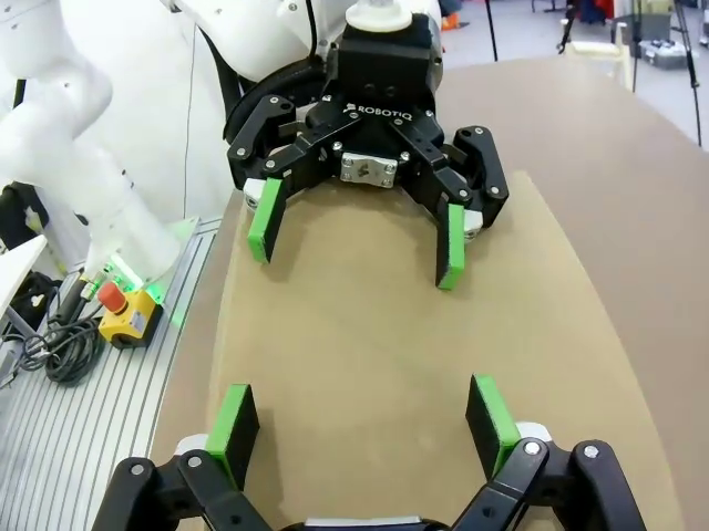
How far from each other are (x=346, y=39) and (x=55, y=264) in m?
2.237

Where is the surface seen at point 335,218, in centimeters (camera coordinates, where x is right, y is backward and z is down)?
(-1.1, -22.4, -3.1)

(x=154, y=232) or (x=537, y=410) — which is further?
(x=154, y=232)

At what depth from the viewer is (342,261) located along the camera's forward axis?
8.01 inches

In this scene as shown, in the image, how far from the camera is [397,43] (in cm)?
19.5

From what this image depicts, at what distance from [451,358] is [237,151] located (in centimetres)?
14.8

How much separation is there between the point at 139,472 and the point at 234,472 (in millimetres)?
28

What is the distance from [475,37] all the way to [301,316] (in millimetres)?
4348

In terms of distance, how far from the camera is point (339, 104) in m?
0.221

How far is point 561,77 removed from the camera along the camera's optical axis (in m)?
0.514

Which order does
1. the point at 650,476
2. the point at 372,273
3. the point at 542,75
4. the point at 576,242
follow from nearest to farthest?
the point at 650,476
the point at 372,273
the point at 576,242
the point at 542,75

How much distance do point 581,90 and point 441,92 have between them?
0.702ft

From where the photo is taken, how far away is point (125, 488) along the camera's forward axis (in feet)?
0.255

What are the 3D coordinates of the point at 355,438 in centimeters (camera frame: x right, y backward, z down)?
(0.0, -13.2, 5.7)

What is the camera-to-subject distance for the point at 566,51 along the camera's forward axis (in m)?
1.757

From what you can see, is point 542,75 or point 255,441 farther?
point 542,75

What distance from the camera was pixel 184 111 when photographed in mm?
1422

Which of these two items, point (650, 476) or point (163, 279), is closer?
point (650, 476)

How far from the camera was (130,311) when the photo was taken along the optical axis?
543mm

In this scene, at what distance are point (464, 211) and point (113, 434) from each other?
53.6 cm

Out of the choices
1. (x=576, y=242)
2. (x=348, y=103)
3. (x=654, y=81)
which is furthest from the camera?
(x=654, y=81)

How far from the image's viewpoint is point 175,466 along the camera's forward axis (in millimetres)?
95

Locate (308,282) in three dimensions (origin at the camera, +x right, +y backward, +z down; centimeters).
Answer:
(-2.3, -19.7, 0.4)
